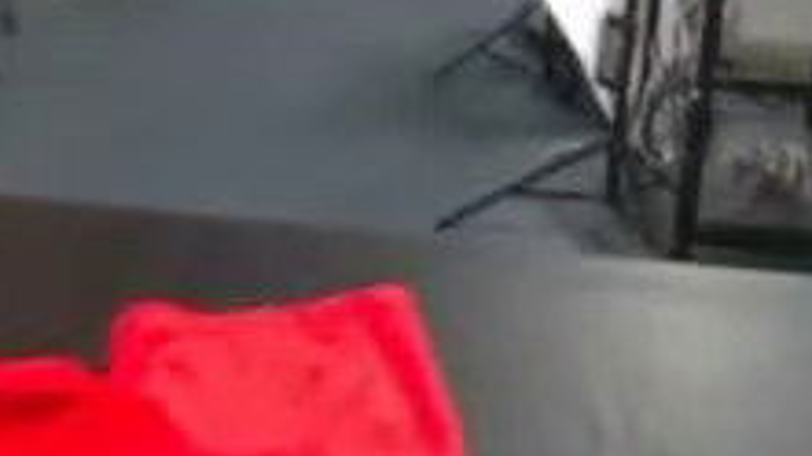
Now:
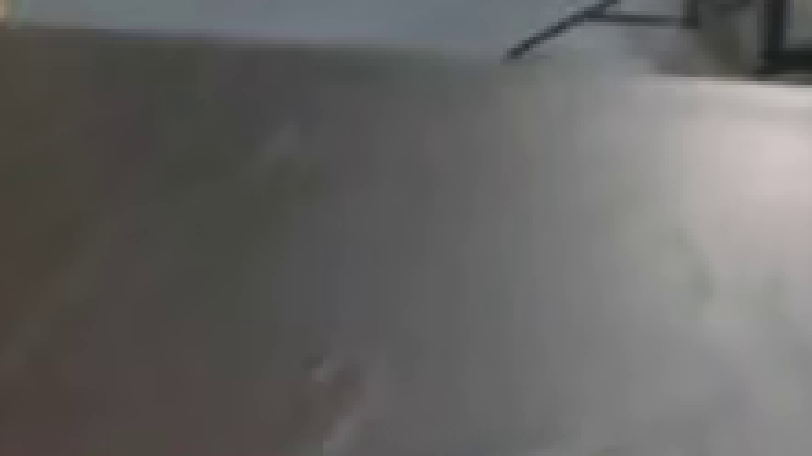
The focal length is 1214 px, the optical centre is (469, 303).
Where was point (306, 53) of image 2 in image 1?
[253, 228]
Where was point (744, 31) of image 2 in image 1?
[658, 208]
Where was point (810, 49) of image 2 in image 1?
[721, 225]
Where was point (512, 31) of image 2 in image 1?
[440, 204]
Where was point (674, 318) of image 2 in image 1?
out of view
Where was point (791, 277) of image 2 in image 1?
[677, 430]
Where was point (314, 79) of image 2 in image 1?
[260, 251]
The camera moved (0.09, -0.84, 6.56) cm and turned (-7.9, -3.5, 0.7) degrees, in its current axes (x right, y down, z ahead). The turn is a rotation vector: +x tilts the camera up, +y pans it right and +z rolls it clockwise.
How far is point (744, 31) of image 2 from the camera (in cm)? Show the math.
In image 1: (658, 208)
Lens distortion: small
Corrected for the turn = (658, 208) rotated by (7.9, 3.5, -0.7) degrees = (737, 32)
Parallax in x = 737 - 744 = -7 px, too small to triangulate
Estimated depth ~ 250.4 cm
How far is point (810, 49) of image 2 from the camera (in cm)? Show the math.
In image 1: (721, 225)
Lens distortion: small
Corrected for the turn = (721, 225) rotated by (7.9, 3.5, -0.7) degrees = (803, 48)
Parallax in x = 803 - 810 = -7 px, too small to triangulate
Estimated depth ~ 242.2 cm
